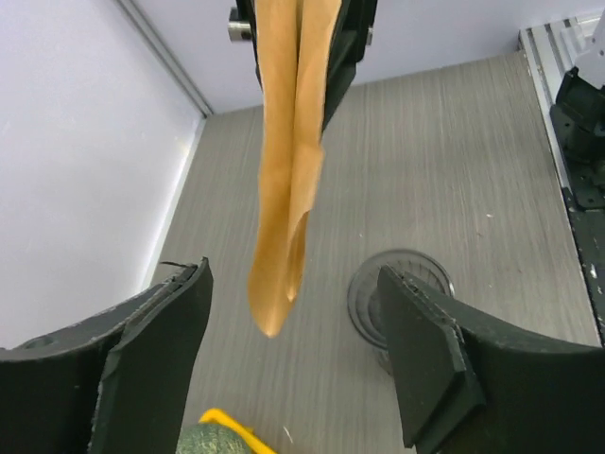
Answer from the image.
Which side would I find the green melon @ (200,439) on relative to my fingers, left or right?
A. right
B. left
B
